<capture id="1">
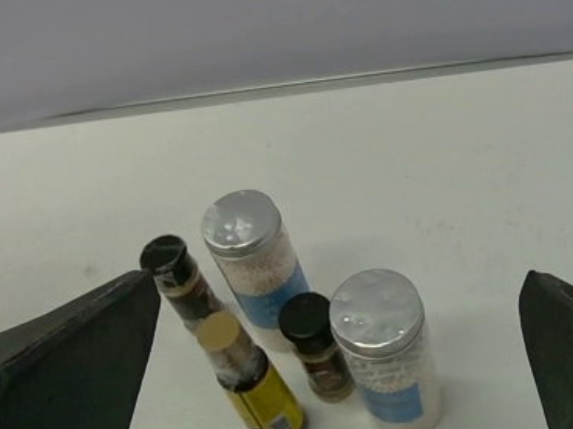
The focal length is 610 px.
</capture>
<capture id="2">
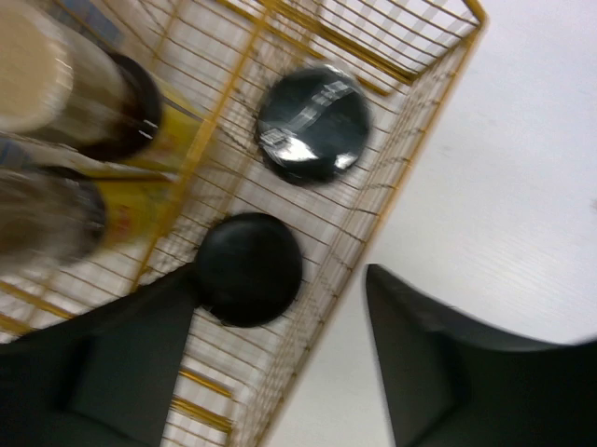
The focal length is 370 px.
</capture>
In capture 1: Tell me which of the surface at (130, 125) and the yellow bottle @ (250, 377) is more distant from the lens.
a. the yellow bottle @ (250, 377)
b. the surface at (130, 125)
b
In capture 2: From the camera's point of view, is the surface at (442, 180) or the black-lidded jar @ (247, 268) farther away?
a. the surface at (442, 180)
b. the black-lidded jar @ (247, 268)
a
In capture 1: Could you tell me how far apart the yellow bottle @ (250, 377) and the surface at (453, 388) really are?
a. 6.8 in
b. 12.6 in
a
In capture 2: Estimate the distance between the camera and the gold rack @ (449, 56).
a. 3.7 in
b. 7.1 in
b
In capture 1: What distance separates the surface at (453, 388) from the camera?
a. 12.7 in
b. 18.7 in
b
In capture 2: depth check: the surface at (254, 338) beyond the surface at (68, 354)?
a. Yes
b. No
a
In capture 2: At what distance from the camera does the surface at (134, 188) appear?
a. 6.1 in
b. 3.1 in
a
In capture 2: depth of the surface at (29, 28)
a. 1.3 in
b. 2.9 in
b
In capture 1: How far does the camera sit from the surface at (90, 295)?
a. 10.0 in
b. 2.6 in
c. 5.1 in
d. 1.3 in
c
